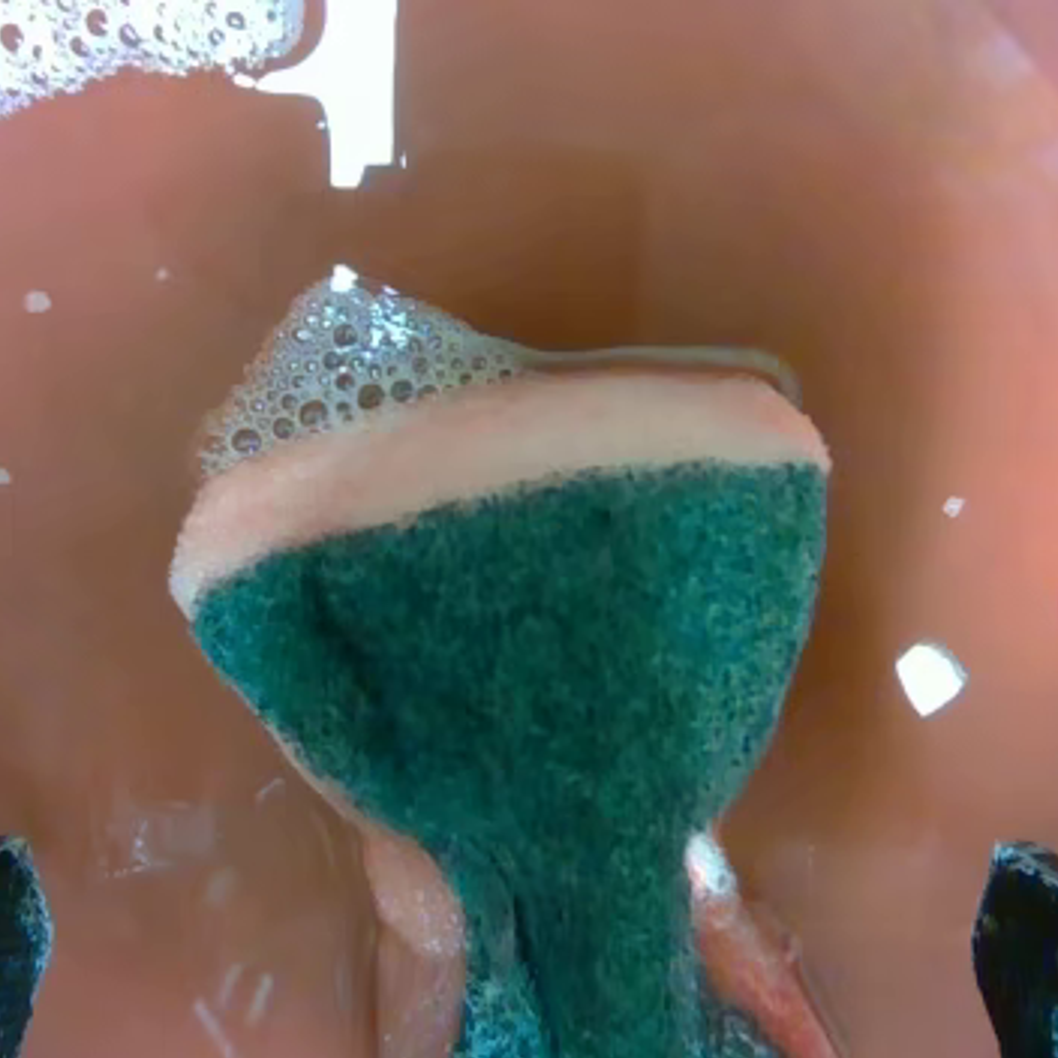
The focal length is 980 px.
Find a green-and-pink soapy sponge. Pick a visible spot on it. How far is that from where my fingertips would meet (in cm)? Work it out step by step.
Where the fingertips would meet: at (503, 895), depth ≈ 9.5 cm
Green-and-pink soapy sponge: at (530, 662), depth ≈ 7.5 cm
Ahead = object depth - fingertip depth = 7.5 - 9.5 = -2.0 cm
Right of the fingertips ≈ 0.2 cm
Down from the fingertips ≈ -2.5 cm
Total distance = √(ahead² + right² + down²) = √((-2.0)² + 0.2² + (-2.5)²) = 3.2 cm
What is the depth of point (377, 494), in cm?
7.6
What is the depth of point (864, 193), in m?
0.089
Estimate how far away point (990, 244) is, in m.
0.090
